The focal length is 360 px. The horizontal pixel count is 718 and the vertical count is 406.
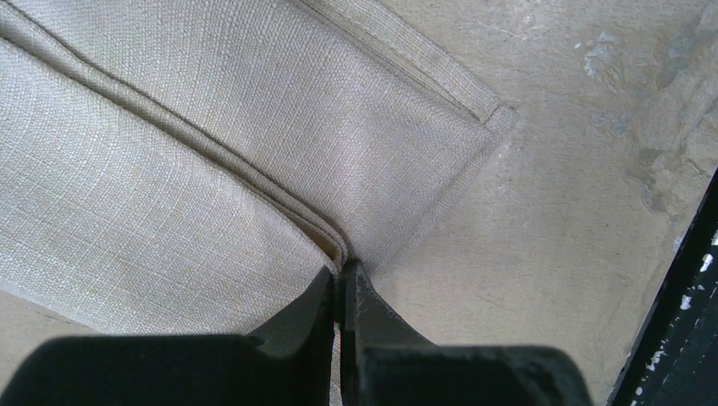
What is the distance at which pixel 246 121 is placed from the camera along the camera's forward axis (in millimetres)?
125

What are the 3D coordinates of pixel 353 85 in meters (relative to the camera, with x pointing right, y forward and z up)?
(-0.004, 0.118, 0.039)

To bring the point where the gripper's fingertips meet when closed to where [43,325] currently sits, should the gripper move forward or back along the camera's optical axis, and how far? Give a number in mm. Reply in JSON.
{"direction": "forward", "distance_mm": 26}

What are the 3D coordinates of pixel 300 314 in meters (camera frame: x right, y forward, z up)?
(-0.016, 0.092, -0.027)

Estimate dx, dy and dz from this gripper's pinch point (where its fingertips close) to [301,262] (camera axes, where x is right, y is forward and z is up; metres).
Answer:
(-0.018, 0.001, 0.002)

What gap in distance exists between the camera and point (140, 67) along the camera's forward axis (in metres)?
0.117

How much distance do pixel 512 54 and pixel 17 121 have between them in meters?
0.168

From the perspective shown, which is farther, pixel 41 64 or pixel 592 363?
pixel 592 363

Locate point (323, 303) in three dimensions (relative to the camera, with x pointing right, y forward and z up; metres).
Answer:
(-0.011, 0.101, -0.027)

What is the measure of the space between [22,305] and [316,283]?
154 mm

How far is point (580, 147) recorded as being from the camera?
12.6 centimetres

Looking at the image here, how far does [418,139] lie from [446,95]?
0.055ft

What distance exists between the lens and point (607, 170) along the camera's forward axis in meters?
0.130

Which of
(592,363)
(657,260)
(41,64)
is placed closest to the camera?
(41,64)

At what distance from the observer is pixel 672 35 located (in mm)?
110

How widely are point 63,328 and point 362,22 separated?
0.197 meters

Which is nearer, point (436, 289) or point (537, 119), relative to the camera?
point (537, 119)

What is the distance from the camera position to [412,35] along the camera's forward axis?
11.2cm

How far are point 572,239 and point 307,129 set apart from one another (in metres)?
0.111

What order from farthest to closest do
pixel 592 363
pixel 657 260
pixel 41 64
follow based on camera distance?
pixel 592 363 → pixel 657 260 → pixel 41 64

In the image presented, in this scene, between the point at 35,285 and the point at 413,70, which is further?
the point at 35,285

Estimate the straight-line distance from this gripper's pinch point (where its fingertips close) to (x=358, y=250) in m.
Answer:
0.009

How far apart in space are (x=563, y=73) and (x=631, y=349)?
13.8 cm

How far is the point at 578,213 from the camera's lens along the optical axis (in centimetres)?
13.8

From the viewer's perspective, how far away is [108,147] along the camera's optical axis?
128 millimetres

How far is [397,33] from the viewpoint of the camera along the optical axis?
0.367 feet

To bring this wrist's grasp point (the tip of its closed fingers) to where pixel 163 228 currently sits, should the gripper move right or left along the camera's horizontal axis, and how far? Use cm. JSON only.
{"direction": "left", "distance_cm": 7.2}
